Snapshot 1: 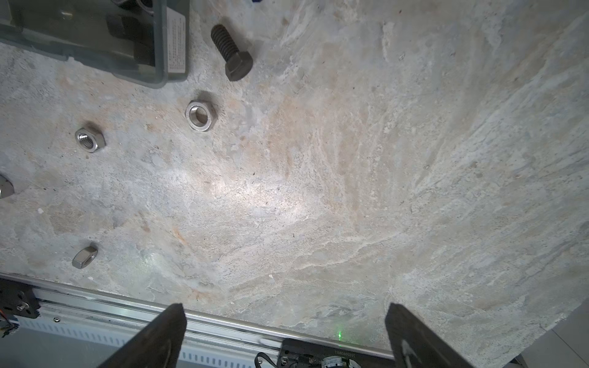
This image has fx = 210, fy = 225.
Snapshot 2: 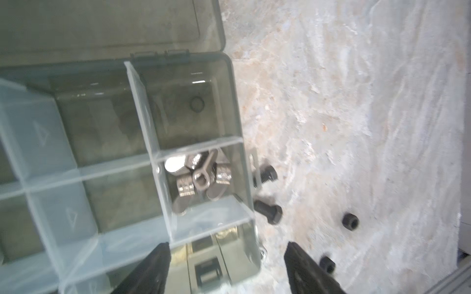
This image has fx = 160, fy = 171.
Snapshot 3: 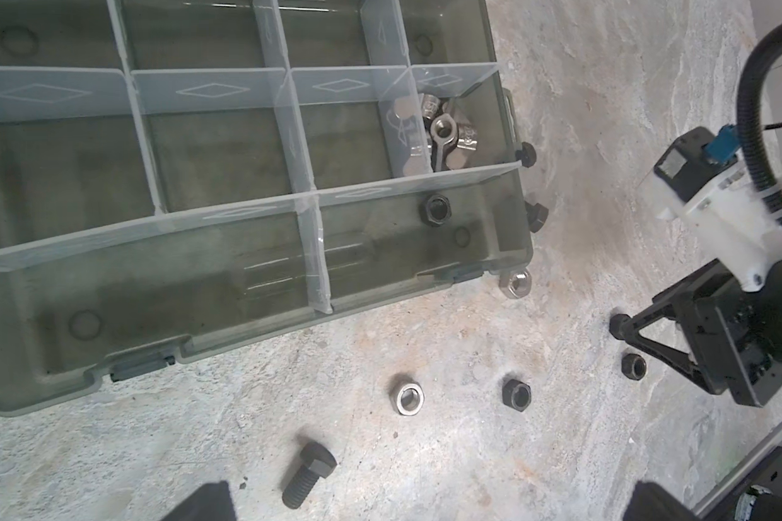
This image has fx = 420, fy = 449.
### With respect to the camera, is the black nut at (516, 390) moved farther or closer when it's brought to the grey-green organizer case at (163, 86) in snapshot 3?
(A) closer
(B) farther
(A) closer

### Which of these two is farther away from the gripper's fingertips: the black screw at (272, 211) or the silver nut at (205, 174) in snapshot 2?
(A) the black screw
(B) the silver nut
(A) the black screw

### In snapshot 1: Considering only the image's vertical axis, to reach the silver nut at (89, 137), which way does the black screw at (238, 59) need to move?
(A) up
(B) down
(B) down

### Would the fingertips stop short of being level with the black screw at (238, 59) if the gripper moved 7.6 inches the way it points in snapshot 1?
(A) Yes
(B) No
(B) No

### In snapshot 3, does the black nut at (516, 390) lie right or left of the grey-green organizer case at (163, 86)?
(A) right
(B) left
(A) right

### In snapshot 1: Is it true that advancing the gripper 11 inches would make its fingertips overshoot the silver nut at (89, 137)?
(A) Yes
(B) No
(A) Yes

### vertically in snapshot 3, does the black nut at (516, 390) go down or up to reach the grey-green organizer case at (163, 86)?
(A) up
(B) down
(A) up

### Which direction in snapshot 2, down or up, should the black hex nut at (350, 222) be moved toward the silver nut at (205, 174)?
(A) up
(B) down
(A) up

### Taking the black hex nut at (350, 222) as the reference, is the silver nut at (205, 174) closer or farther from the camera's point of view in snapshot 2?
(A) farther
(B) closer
(B) closer

